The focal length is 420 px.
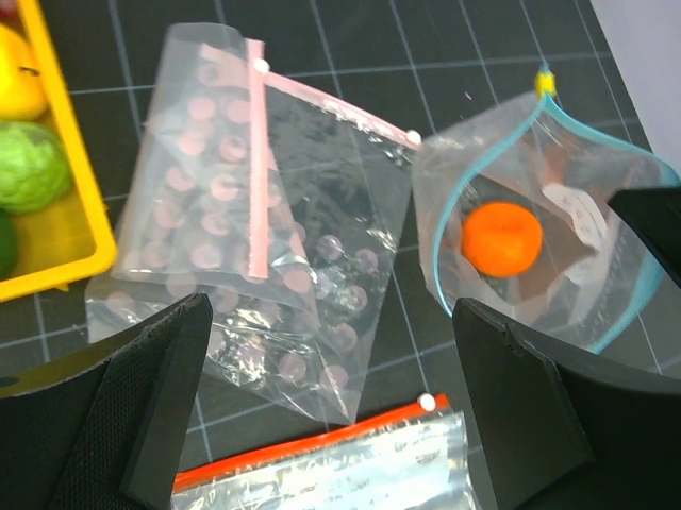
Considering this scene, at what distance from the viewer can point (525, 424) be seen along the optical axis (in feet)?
0.311

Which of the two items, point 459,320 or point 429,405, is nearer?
point 459,320

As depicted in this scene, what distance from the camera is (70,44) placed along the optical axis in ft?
1.284

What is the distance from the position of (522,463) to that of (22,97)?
0.405 meters

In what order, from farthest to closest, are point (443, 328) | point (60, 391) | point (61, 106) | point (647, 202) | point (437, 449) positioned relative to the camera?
point (443, 328)
point (437, 449)
point (61, 106)
point (647, 202)
point (60, 391)

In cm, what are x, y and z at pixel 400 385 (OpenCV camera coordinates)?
(5.8, 12.6, 41.2)

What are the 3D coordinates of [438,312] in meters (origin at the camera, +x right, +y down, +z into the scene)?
(0.103, 0.059, 0.441)

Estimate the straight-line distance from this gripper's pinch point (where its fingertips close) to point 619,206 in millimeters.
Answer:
222

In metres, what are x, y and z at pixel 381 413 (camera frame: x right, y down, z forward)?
(0.038, 0.150, 0.400)

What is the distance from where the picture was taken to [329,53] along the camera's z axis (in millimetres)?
473

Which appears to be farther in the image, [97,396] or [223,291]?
[223,291]

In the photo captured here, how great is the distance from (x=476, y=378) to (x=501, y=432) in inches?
0.82

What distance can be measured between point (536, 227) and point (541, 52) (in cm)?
31.8

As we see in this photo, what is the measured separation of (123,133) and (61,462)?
0.386 meters

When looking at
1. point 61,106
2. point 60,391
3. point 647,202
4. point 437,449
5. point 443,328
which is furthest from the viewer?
point 443,328

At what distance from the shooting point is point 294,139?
1.432 ft

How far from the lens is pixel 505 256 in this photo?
0.403 m

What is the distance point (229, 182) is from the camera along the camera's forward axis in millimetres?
393

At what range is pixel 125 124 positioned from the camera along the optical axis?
0.389m

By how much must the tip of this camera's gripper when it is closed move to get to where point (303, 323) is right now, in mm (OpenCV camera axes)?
(-32, 44, 245)

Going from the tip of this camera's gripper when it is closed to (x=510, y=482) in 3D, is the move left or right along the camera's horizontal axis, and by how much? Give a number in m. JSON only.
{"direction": "right", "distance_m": 0.045}

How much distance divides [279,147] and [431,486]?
0.367 metres

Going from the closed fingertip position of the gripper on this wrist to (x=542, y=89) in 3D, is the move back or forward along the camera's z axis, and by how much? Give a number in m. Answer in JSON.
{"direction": "forward", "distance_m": 0.108}

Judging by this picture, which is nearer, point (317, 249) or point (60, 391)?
point (60, 391)

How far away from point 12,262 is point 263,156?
22.1cm

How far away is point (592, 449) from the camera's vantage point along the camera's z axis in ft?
0.231

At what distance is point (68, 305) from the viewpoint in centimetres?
34.4
